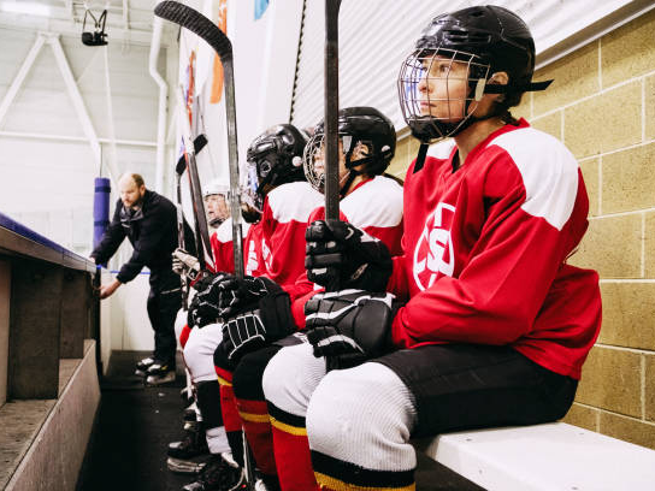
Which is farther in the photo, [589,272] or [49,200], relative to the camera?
[49,200]

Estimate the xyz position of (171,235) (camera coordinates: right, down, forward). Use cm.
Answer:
(-122, -8, 456)

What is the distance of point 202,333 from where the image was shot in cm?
218

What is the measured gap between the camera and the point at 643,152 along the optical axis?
4.90 feet

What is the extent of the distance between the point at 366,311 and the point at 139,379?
12.5ft

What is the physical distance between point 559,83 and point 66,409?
6.51 ft

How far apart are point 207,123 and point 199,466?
4.98m

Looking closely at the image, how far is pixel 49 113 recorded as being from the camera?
11.2 metres

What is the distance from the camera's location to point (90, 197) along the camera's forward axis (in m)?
11.2

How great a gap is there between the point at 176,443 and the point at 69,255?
3.11ft

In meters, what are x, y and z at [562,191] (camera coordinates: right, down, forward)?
(0.39, -0.09, 0.97)

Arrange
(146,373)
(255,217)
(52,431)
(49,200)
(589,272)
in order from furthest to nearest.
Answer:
(49,200)
(146,373)
(255,217)
(52,431)
(589,272)

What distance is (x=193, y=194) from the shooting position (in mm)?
2052

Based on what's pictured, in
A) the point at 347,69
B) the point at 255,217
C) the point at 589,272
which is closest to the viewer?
the point at 589,272

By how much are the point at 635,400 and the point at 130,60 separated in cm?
1200

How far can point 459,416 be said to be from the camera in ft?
3.00

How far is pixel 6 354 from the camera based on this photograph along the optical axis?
198 cm

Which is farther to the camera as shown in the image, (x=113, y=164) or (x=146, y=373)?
(x=113, y=164)

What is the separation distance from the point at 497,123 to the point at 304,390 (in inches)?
28.7

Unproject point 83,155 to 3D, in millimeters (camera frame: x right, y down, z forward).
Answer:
(-4772, -1755, 11404)

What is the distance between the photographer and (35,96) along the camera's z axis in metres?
11.1

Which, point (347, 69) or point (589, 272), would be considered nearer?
point (589, 272)

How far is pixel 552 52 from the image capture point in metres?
1.80
